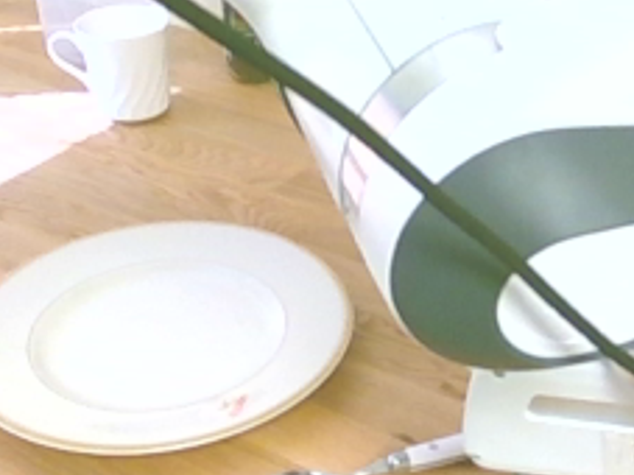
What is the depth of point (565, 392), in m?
0.440
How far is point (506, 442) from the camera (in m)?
0.466
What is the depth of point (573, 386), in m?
0.433
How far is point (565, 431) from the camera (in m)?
0.453
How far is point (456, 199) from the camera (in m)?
0.284
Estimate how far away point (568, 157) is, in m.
0.279
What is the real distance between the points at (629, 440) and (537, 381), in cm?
4.7
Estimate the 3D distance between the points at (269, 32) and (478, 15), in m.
0.081
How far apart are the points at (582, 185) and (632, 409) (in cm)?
17.6
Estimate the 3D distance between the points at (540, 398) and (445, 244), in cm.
16.9
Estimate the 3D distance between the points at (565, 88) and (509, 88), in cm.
1.4
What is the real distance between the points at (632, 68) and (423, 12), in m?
0.071
